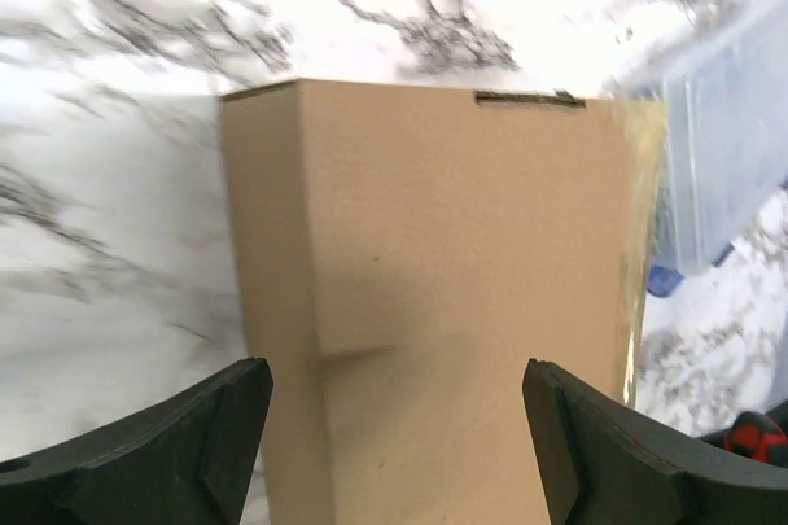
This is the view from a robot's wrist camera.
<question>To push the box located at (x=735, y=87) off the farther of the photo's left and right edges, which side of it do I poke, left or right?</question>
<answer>right</answer>
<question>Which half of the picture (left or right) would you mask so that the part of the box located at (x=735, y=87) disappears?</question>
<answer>right</answer>
